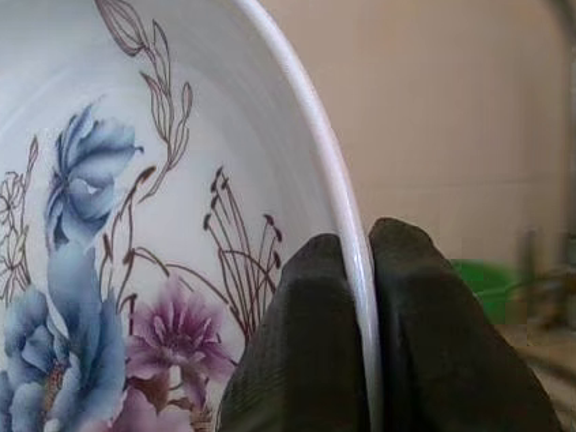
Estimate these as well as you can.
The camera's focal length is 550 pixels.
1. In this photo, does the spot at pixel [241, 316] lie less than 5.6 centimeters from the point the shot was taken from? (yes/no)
no
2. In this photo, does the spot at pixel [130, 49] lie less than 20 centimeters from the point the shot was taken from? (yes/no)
yes
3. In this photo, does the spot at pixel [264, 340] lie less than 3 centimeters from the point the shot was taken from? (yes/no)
no
